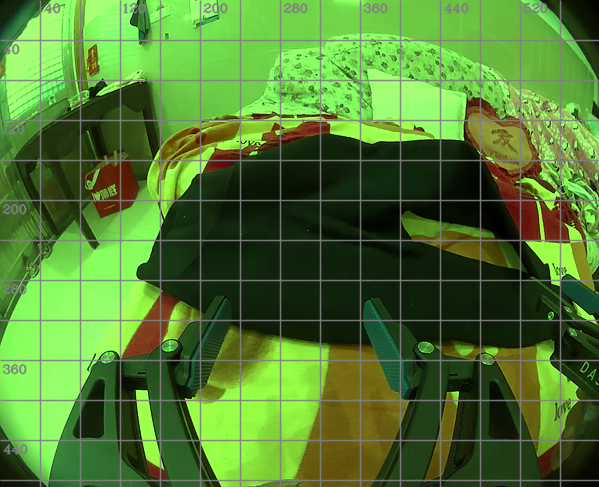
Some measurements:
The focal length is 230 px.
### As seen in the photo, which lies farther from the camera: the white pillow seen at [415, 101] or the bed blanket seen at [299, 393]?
The white pillow

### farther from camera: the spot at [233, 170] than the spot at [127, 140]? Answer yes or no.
No

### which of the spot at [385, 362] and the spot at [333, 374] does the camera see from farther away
The spot at [333, 374]

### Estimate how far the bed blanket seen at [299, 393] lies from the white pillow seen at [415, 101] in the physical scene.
Approximately 34.3 in

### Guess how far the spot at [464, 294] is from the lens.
Approximately 7.6 in

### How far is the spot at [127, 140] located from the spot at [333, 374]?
Approximately 79.1 in

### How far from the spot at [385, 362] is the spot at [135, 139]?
Approximately 76.7 in

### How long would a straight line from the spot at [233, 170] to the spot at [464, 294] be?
Approximately 11.6 in

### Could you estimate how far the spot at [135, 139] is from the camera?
Approximately 51.2 in

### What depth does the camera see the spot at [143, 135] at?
Approximately 50.0 in

